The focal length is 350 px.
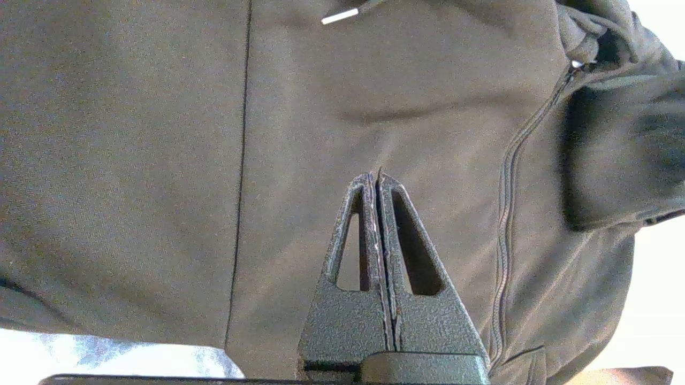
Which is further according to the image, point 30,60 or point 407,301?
point 30,60

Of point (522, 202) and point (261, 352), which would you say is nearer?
point (261, 352)

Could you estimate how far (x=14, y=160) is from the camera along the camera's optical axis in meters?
0.158

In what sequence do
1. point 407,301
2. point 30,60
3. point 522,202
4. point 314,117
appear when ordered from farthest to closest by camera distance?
point 522,202
point 314,117
point 30,60
point 407,301

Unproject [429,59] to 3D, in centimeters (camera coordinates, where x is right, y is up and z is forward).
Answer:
(5.6, 9.0, 22.6)

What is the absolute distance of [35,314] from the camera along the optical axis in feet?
0.560

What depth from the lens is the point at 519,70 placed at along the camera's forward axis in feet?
0.818

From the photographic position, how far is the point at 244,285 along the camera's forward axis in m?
0.203

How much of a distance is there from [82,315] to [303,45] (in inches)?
7.30

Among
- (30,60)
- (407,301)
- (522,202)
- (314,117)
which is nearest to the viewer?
(407,301)

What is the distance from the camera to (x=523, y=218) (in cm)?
34.2

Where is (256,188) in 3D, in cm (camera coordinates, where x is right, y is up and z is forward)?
(-5.1, 0.4, 19.9)

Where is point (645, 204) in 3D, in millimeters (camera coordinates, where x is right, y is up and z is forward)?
(290, -9, 328)

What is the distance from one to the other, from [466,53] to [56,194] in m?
0.250

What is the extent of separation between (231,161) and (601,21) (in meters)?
0.299

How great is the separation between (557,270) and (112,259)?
395 mm

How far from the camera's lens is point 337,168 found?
0.231m

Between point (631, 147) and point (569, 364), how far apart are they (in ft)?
0.900

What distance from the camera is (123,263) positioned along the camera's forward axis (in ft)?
0.572

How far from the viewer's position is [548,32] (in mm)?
237

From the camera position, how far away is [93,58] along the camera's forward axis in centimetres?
15.8

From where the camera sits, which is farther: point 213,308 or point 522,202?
point 522,202

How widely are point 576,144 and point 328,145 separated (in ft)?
0.915
